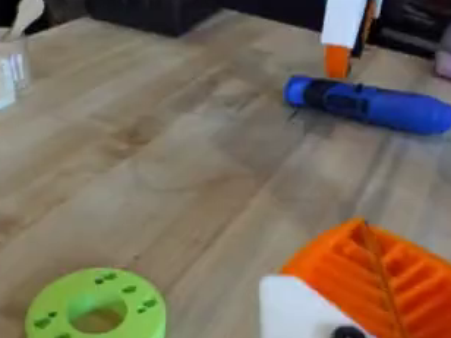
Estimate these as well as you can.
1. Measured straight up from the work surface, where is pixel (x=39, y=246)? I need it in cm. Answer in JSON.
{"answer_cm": 0.0}
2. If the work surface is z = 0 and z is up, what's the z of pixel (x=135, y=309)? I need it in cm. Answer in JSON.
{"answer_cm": 2.2}
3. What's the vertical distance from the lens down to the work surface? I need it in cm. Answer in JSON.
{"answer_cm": 29.4}
